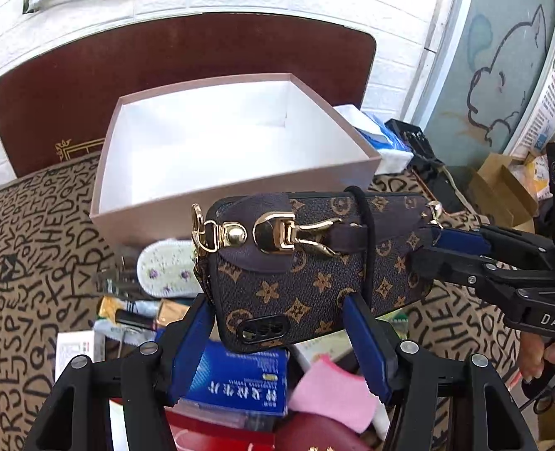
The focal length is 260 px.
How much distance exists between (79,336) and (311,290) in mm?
240

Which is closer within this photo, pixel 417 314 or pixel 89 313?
pixel 89 313

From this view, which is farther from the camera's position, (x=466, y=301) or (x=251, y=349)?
(x=466, y=301)

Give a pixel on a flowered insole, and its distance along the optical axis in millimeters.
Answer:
[167,272], 214 millimeters

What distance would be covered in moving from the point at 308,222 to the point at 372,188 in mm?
335

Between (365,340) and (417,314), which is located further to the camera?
(417,314)

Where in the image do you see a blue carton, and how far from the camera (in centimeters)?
(237,380), 16.5 centimeters

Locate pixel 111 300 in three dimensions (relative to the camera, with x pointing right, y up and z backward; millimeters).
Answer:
(-174, -77, -219)

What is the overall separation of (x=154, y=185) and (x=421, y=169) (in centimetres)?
51.9

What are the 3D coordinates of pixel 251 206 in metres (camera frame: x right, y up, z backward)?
(-0.011, 0.008, -0.105)

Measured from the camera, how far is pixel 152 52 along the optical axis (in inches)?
13.28

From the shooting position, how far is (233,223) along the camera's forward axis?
0.103 metres

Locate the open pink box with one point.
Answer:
(237, 189)

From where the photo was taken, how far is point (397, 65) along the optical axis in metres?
0.525

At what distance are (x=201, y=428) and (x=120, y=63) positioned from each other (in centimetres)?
53.0

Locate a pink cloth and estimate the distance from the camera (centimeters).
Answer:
[333, 392], 16.7 centimeters

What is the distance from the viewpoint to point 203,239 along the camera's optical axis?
10.2 centimetres

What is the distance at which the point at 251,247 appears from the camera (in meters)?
0.103

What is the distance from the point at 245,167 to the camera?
404mm

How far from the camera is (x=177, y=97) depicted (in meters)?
0.364

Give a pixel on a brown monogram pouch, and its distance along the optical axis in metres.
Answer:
[312,272], 0.114 metres

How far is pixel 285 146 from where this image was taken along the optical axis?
45.1 cm
